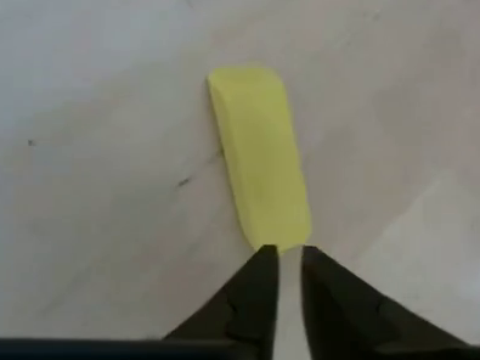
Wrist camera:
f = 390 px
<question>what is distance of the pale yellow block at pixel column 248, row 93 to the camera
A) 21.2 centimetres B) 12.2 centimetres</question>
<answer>B</answer>
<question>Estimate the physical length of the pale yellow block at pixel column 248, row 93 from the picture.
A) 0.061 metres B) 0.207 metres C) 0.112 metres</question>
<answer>A</answer>
